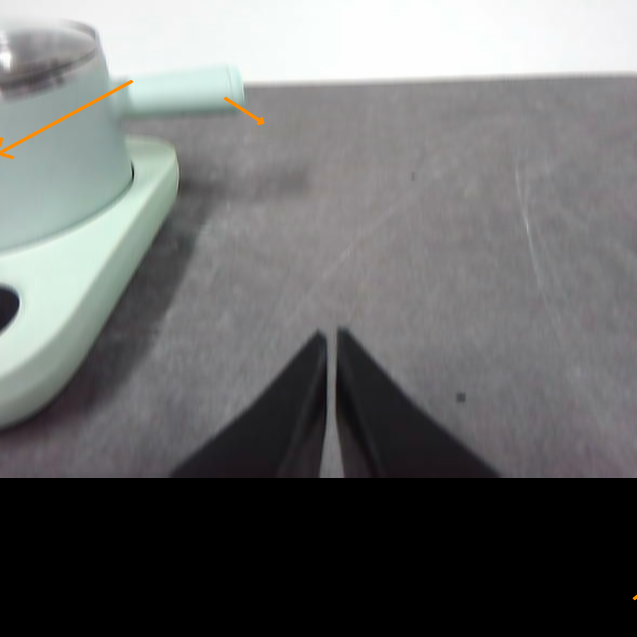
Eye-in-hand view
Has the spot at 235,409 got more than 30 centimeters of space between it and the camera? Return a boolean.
false
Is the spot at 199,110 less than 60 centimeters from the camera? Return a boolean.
true
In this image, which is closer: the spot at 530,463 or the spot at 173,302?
the spot at 530,463
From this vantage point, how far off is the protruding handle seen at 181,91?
31.6 centimeters
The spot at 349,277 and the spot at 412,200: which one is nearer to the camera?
the spot at 349,277
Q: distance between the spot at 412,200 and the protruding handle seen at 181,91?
20.3 centimeters
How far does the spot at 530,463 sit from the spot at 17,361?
22.6 centimeters
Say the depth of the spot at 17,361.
20.9 centimeters
